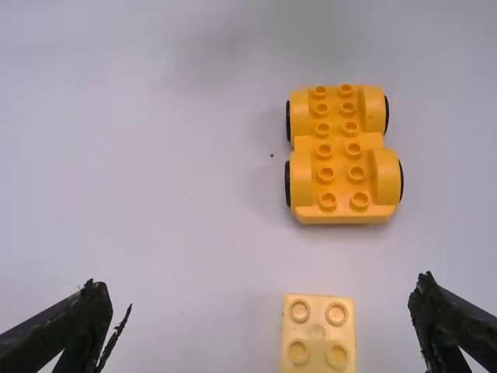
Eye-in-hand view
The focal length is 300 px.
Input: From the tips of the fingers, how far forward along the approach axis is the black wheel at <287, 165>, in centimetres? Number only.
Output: 8.8
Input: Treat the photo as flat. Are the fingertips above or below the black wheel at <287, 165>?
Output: Below.
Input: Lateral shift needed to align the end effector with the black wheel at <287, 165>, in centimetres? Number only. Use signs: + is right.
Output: 1.8
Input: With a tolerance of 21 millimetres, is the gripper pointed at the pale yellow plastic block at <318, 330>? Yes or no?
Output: No.
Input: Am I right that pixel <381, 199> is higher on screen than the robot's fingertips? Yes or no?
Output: Yes.
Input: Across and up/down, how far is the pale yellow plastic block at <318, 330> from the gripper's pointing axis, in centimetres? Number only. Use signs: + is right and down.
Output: 2.7, 4.0
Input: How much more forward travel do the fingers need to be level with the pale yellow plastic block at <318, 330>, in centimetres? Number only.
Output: 2.0
